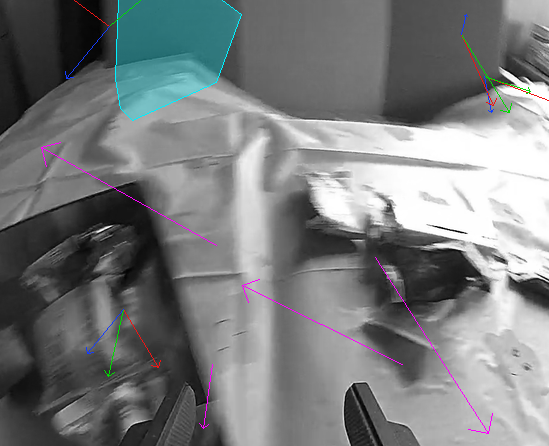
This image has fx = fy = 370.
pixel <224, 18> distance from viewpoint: 84 centimeters
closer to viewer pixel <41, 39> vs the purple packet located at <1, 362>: the purple packet located at <1, 362>
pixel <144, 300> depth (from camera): 25 centimeters
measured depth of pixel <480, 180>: 39 centimeters
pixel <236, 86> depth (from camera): 93 centimeters
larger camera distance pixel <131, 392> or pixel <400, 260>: pixel <400, 260>
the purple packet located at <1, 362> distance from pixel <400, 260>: 28 centimeters
